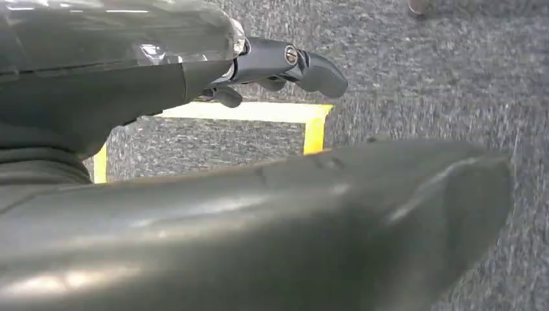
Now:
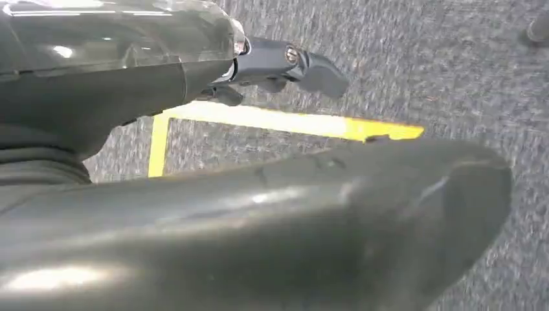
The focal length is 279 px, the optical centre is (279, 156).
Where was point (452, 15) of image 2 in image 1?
out of view
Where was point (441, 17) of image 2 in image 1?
out of view
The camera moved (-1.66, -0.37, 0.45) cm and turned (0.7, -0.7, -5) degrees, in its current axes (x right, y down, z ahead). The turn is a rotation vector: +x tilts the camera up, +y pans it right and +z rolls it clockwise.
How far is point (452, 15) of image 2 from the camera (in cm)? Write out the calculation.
Match in image 1: out of view, so can't triangulate
Depth: about 25.5 cm
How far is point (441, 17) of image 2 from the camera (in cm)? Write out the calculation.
Match in image 1: out of view, so can't triangulate
Depth: about 25.8 cm
